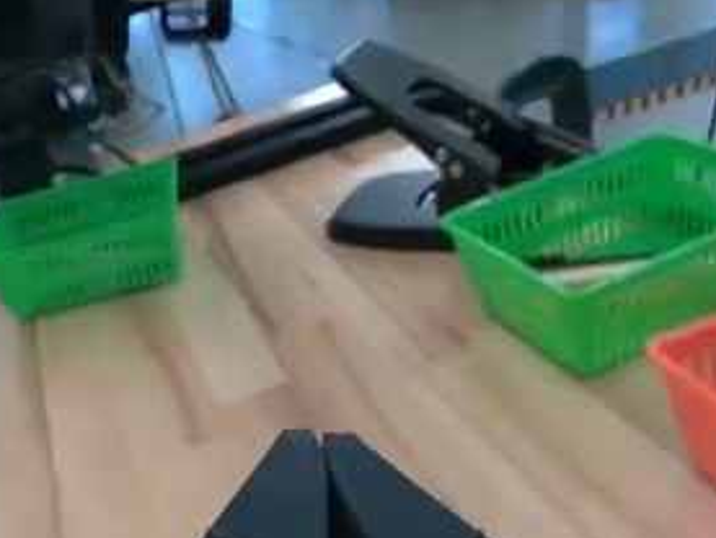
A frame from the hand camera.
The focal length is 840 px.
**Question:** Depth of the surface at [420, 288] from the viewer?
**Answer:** 0.52 m

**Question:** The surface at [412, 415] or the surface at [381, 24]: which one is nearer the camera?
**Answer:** the surface at [412, 415]

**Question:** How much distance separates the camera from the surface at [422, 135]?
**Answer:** 0.53 m

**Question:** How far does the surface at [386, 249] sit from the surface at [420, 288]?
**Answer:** 0.06 m

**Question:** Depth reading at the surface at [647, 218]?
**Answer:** 0.53 m

